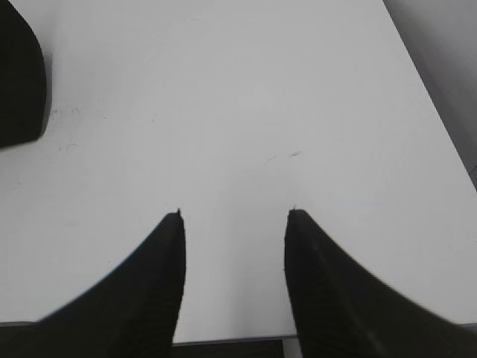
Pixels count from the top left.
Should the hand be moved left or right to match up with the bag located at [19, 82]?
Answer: Left
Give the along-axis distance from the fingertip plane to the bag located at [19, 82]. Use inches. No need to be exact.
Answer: About 11 inches
